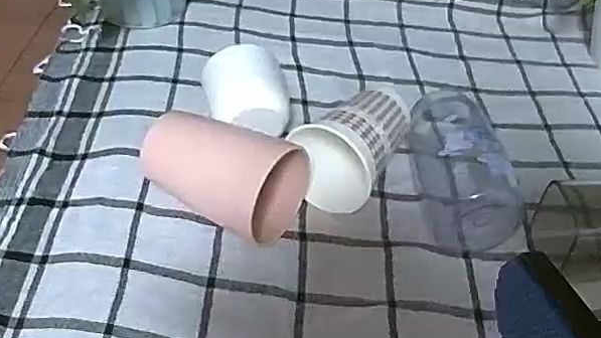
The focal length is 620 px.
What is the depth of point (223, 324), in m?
0.364
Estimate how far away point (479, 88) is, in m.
0.570
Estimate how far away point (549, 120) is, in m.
0.528
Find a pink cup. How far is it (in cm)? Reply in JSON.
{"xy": [246, 181], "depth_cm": 38.2}
